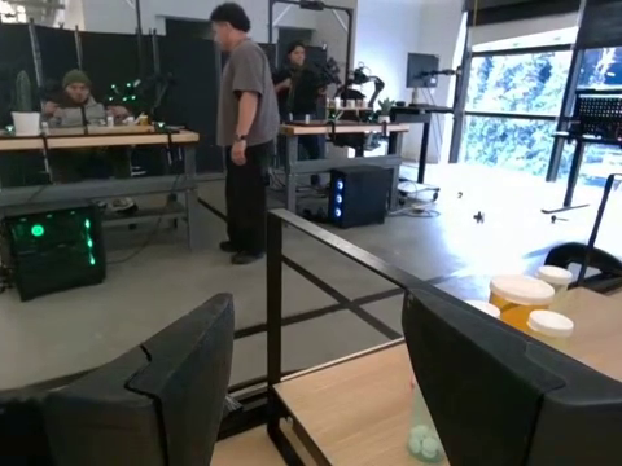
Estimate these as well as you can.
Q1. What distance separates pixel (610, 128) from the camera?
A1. Looks like 357.2 centimetres.

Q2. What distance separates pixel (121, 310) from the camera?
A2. Looks like 208.0 centimetres.

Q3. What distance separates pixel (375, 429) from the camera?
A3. Looks like 27.4 centimetres.

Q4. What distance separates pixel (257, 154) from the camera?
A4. Looks like 225.7 centimetres.

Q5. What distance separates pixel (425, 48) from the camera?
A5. Looks like 461.3 centimetres.

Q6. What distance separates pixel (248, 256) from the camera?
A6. Looks like 276.3 centimetres.

